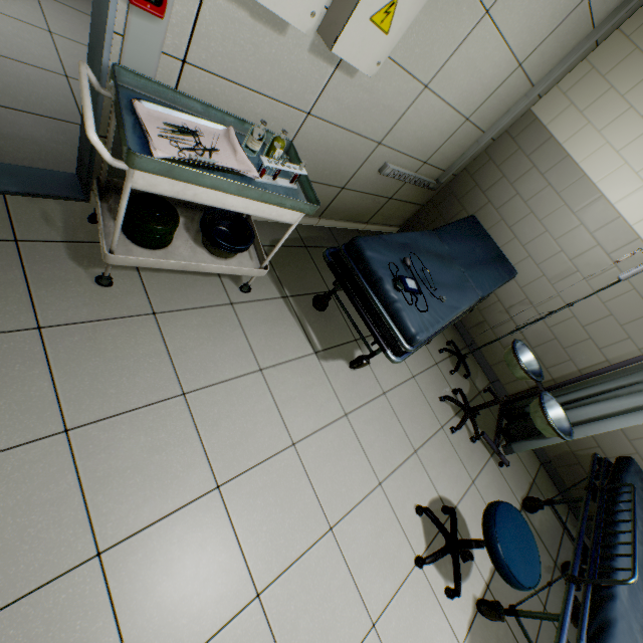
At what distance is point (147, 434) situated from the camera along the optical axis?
5.00ft

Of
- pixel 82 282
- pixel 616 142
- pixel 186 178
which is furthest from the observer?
pixel 616 142

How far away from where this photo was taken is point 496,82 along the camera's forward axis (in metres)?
2.66

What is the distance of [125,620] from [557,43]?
4.45 metres

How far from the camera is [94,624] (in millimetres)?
1144

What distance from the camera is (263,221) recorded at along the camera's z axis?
2842 millimetres

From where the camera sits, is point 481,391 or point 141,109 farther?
point 481,391

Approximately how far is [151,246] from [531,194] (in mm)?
3604

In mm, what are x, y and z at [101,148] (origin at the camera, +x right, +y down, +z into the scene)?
(-763, -603, 1118)

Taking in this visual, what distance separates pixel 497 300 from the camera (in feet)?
12.1

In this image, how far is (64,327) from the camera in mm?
1542

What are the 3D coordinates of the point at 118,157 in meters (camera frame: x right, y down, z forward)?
(-1.11, -0.89, 1.75)

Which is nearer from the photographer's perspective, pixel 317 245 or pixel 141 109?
pixel 141 109

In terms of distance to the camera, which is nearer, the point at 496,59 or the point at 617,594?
the point at 617,594

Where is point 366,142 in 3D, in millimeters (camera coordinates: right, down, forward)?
(358, -1435, 2572)

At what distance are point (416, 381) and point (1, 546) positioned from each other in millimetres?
2760

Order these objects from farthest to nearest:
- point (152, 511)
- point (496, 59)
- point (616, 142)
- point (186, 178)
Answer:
point (616, 142) > point (496, 59) > point (152, 511) > point (186, 178)

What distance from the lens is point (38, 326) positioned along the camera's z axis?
4.86 ft

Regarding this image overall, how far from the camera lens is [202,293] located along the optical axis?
209cm

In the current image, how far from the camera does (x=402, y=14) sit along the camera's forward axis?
5.30ft

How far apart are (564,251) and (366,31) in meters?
2.83

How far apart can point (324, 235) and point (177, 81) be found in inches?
75.1

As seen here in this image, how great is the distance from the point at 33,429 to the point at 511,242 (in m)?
4.14
